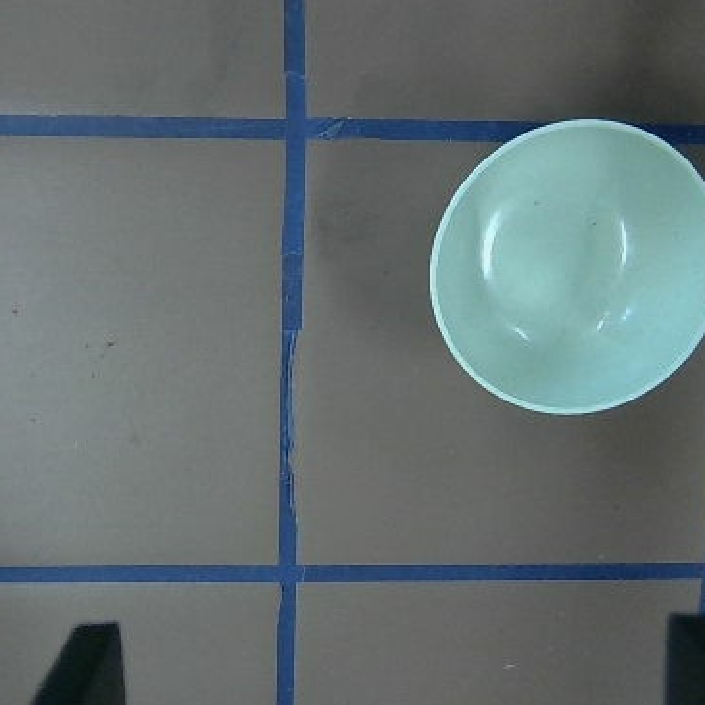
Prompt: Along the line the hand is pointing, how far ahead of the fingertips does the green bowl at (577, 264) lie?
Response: Approximately 30.0cm

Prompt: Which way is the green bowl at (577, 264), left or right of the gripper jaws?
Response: Right

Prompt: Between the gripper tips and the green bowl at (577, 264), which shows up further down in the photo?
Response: The gripper tips

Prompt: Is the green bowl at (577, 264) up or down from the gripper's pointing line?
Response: Up

